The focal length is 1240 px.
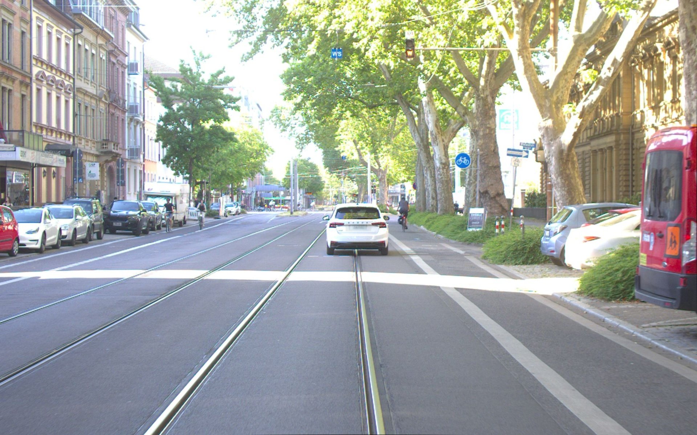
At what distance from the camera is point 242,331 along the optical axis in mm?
14435

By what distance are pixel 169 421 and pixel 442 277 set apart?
54.4ft

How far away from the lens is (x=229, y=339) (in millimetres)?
13379

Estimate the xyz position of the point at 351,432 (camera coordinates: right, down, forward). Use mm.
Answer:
(33, 1436, 8180)

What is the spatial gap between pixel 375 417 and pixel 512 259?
22689mm

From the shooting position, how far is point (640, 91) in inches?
2698

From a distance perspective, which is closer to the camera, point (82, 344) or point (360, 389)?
point (360, 389)

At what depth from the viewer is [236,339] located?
1363 centimetres

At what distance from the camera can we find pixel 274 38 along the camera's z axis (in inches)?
1986

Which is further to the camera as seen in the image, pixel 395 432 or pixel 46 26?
pixel 46 26

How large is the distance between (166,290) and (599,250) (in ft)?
26.7

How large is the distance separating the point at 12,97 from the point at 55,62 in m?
9.39

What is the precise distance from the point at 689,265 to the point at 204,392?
6406 mm

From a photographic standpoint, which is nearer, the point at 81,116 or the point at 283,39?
the point at 283,39

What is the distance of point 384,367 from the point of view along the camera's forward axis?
11.6 metres

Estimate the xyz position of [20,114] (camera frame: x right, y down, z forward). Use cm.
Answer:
(-1622, -492, 6202)

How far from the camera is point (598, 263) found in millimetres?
23106

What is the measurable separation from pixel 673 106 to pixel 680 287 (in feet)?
164

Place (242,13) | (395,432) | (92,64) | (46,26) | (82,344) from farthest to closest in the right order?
(92,64)
(46,26)
(242,13)
(82,344)
(395,432)

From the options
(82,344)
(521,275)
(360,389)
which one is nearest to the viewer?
(360,389)

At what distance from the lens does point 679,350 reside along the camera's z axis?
45.6 ft

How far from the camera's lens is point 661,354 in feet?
44.8

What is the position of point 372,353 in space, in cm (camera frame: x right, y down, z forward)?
(27, 142, 1265)
